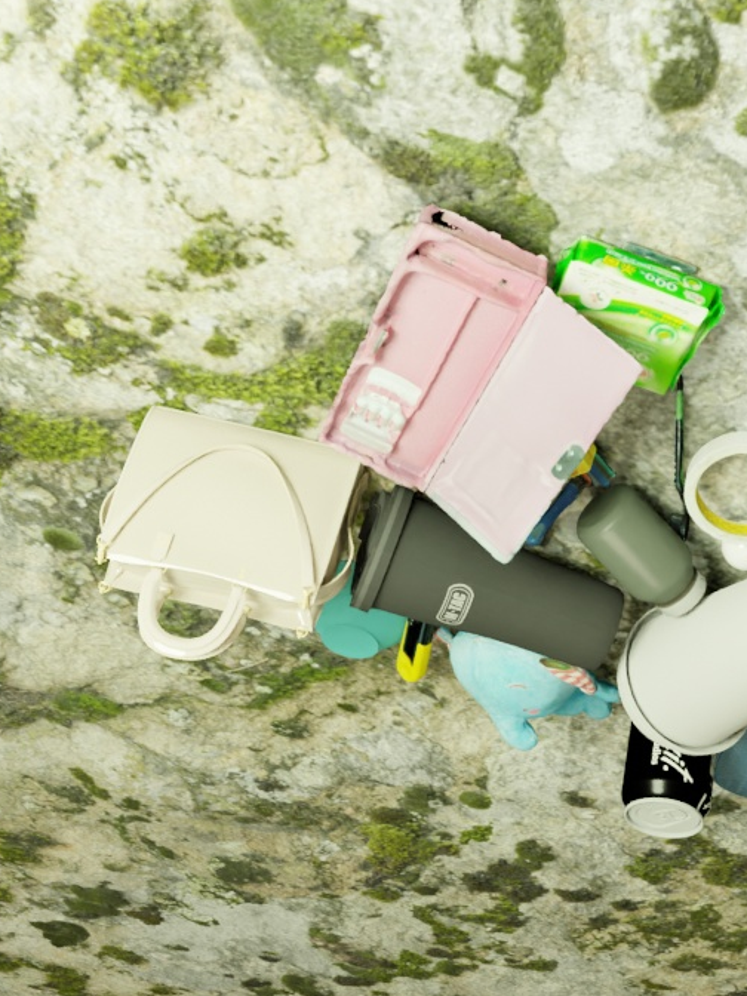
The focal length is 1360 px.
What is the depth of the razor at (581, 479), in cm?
108.1
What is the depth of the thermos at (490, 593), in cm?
110.7
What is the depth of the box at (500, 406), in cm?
93.5
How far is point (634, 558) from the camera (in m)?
1.04
